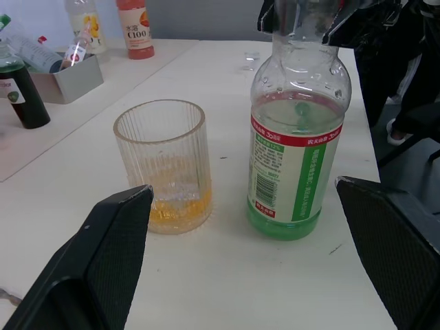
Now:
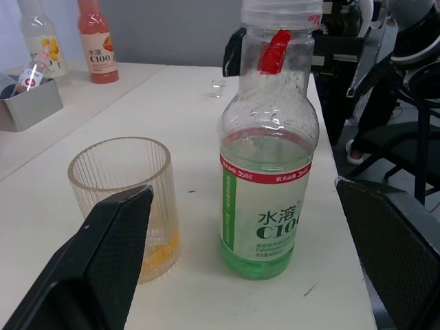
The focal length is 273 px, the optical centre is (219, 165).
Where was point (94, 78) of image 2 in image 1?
[131, 54]
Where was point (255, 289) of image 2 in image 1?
[281, 248]
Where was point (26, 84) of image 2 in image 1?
[71, 59]
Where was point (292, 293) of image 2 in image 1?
[317, 253]
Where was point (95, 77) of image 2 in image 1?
[132, 53]
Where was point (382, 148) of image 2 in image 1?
[427, 127]
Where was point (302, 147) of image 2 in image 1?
[332, 110]
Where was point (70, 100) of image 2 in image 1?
[110, 75]
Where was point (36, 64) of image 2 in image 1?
[79, 41]
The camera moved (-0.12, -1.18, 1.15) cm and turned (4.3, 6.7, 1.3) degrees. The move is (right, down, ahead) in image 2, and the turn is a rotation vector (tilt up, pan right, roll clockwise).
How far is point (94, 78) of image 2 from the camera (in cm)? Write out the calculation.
Same point in image 1: (131, 54)
Lens distortion: small
Without the rotation = (131, 54) rotated by (-4.3, -6.7, -1.3) degrees = (95, 75)
Disparity in y = 75 - 78 = -3 px, too small to triangulate
Estimated depth ≈ 60.8 cm
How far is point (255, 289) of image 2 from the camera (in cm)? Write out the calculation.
Same point in image 1: (281, 248)
Lens distortion: small
Without the rotation = (281, 248) rotated by (-4.3, -6.7, -1.3) degrees = (251, 268)
Disparity in y = 268 - 289 = -21 px
Pixels from centre = 268 - 165 = 103 px
Depth = (focal length · move down - pixels from centre · move ahead) / disparity = (273 · (-1.18) - 103 · 1.15) / (-21) = (-322.14 - 118.45) / (-21) = -440.59 / (-21) = 21.0 cm
